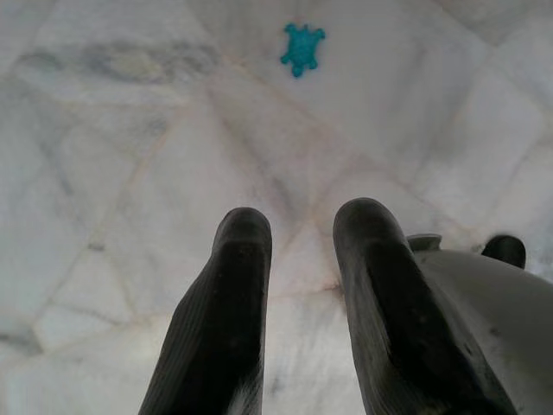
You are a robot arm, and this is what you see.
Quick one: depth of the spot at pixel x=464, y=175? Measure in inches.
Roughly 23.9 inches
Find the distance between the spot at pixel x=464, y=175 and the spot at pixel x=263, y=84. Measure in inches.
Roughly 15.2 inches
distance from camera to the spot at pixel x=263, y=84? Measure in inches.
Roughly 24.3 inches
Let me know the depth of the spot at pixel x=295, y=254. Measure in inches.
Roughly 24.6 inches
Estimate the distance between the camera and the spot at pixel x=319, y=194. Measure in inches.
Roughly 24.4 inches
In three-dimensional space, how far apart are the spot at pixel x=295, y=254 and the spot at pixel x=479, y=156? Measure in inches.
Roughly 14.3 inches
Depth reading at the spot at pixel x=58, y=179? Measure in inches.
Roughly 25.6 inches
